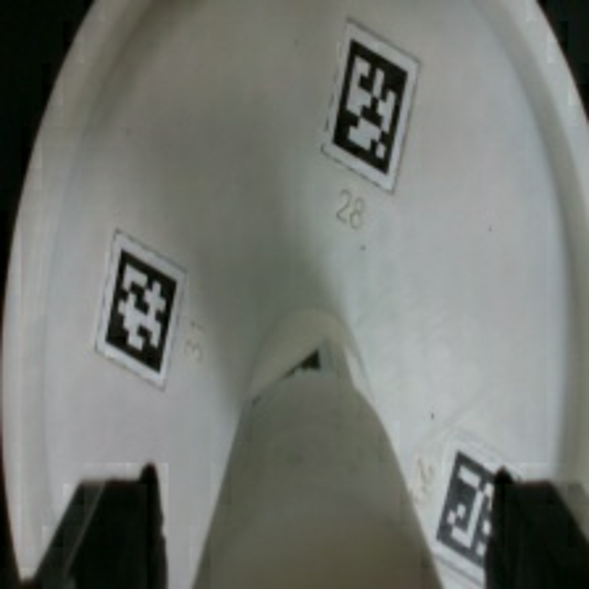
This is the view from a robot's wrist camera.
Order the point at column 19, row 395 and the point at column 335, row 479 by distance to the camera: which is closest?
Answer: the point at column 335, row 479
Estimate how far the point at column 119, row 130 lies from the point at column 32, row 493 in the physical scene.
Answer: 7.8 centimeters
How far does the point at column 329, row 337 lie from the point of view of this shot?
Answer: 13.3 centimeters
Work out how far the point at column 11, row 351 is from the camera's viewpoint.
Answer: 13.8 centimeters
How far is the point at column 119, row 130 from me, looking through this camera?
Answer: 14.1 centimeters
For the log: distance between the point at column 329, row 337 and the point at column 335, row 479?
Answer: 6.9 centimeters
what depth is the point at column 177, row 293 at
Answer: 14.5 centimeters
